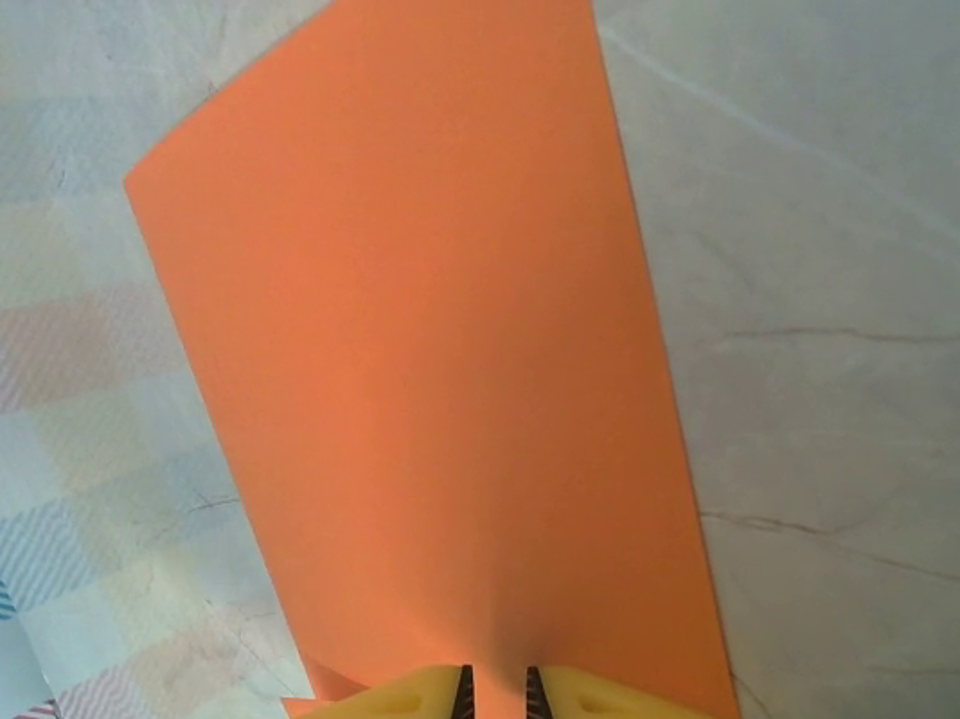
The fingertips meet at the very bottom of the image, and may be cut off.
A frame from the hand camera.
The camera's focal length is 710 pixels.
Query: vertical offset, wrist-cam image, gripper line to the orange paper at (x=389, y=229)
Result: up 57 mm
Query: Estimate the left/right move needed to align the gripper with the orange paper at (x=389, y=229).
Result: left 14 mm
Query: How far does the TCP still need to travel forward to reach the level of the orange paper at (x=389, y=229)?
Result: roughly 18 mm
